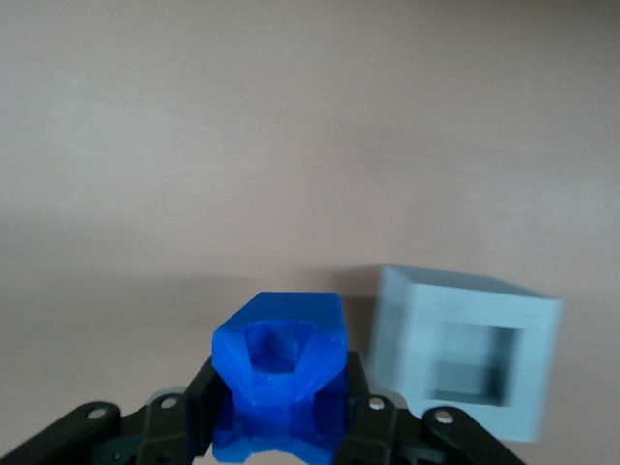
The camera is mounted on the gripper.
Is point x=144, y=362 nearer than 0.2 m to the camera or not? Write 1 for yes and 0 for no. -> 0
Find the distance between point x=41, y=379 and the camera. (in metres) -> 0.291 m
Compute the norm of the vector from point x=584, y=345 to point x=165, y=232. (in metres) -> 0.354 m
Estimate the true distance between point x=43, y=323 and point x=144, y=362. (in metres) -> 0.084 m
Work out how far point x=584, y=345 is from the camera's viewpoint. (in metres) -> 0.309 m
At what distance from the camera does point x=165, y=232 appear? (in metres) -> 0.288 m
